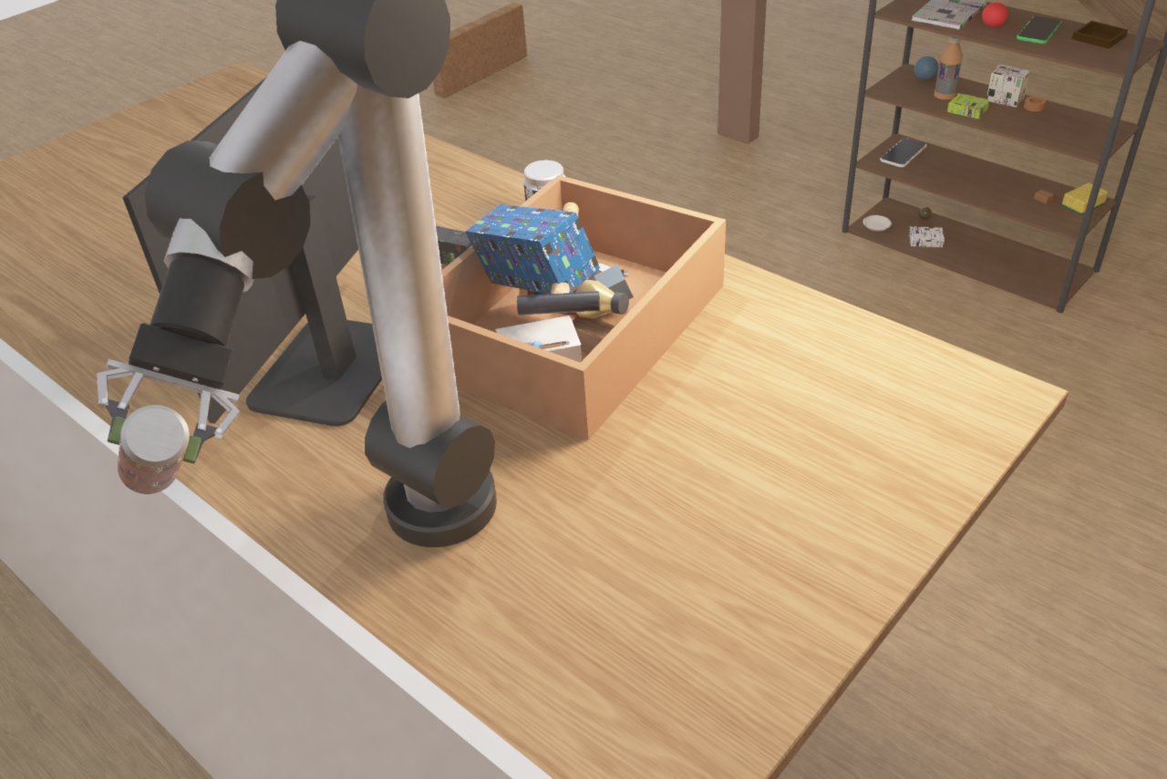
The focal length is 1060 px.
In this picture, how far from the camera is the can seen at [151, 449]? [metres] 0.87
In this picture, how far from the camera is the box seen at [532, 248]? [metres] 1.44
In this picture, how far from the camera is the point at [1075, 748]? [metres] 1.96
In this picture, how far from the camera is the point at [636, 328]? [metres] 1.43
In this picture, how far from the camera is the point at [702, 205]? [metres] 3.47
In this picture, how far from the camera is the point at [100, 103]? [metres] 4.33
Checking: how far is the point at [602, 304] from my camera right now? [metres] 1.50
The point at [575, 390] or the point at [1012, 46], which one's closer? point at [575, 390]
